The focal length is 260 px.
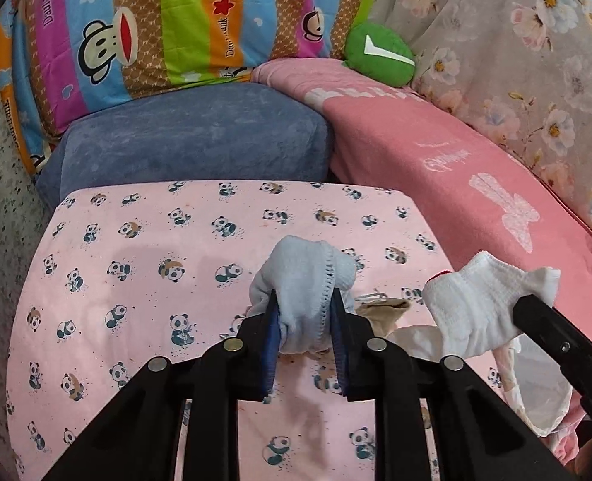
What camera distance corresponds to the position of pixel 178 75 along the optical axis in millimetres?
610

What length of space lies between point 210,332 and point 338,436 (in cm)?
16.4

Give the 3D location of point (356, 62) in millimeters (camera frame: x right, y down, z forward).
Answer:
(261, -793, 911)

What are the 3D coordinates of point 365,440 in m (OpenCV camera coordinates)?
(0.065, 0.196, 0.186)

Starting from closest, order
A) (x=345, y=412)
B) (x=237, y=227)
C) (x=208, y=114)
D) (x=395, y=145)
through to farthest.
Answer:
1. (x=345, y=412)
2. (x=237, y=227)
3. (x=395, y=145)
4. (x=208, y=114)

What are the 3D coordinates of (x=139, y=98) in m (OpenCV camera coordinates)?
(-0.490, -0.429, 0.586)

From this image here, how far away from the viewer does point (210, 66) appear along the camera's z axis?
2.143ft

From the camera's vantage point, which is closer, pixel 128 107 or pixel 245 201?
pixel 245 201

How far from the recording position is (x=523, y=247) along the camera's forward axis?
1.169ft

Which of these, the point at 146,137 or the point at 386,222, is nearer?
the point at 386,222

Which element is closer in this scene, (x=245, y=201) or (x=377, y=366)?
(x=377, y=366)

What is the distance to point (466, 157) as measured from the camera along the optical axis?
1.829 ft

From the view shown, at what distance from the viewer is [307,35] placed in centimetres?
74.2

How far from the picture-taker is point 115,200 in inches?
13.02

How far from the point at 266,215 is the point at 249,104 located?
0.469m

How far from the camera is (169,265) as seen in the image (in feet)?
0.918

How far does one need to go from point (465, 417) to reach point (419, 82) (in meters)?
1.286

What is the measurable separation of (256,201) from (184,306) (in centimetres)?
18.7

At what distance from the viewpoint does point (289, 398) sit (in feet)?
0.688

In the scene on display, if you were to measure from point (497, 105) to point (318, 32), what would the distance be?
0.777m

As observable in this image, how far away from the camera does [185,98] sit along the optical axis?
0.628m

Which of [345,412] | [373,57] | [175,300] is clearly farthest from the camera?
[373,57]

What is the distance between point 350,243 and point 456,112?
1.009 m
